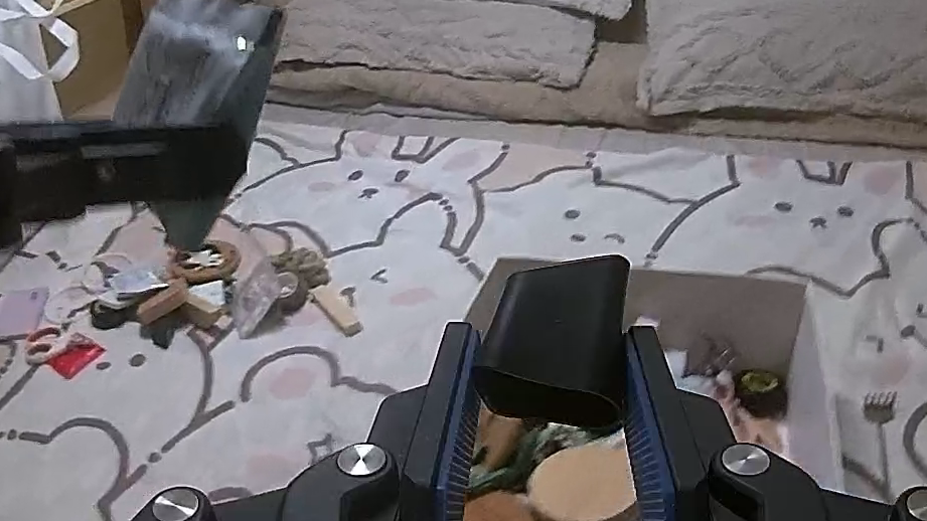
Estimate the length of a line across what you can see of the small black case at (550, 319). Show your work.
Actual span ≈ 3.1 cm
Opposite edges: (549, 423), (552, 263)
Span in the image = √((552 - 549)² + (423 - 263)²) = 160 px
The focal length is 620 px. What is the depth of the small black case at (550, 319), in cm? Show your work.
Distance = focal length × actual span / span in the image = 620 × 3.1 / 160 = 12.0 cm
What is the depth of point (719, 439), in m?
0.085
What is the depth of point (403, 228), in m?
0.755
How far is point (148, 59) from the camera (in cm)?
15.7
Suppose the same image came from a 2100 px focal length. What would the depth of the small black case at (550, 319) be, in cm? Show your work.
Distance = focal length × actual span / span in the image = 2100 × 3.1 / 160 = 40.7 cm
